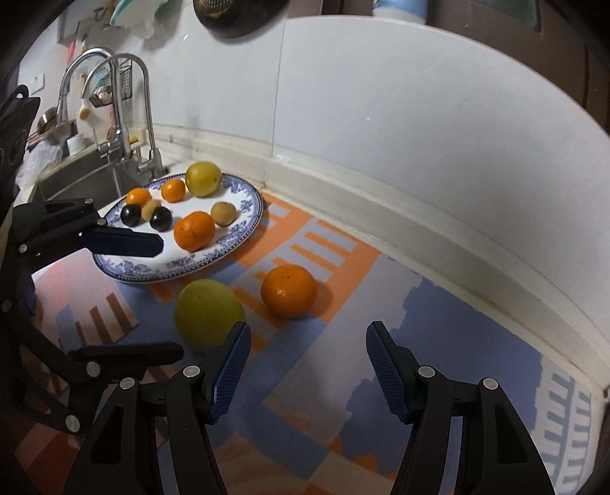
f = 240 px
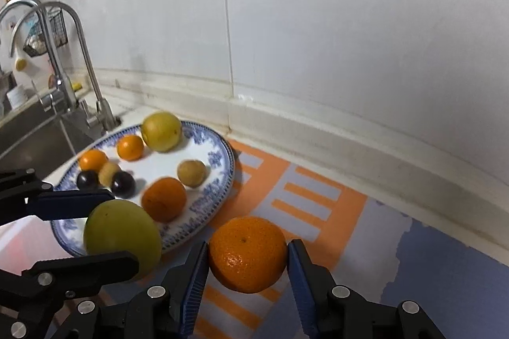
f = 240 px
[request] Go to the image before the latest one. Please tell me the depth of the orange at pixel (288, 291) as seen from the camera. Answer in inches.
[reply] 6.2
